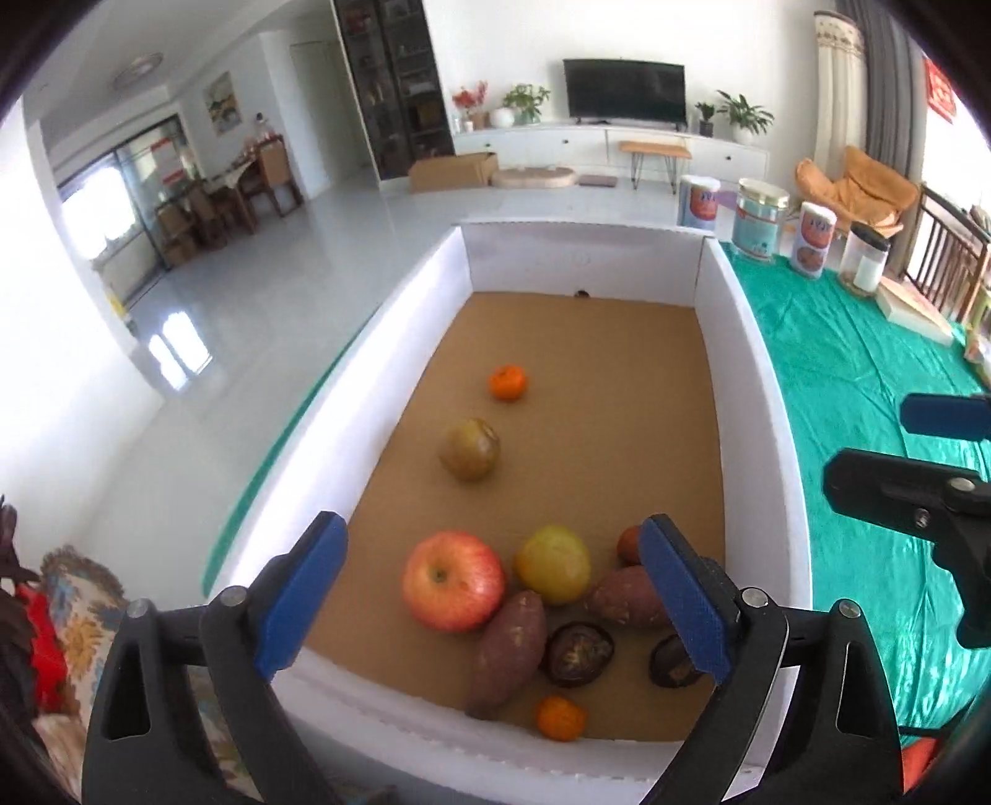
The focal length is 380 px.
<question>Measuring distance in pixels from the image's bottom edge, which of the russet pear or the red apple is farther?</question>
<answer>The russet pear</answer>
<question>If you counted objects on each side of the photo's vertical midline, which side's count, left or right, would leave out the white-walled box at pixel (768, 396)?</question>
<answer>Left</answer>
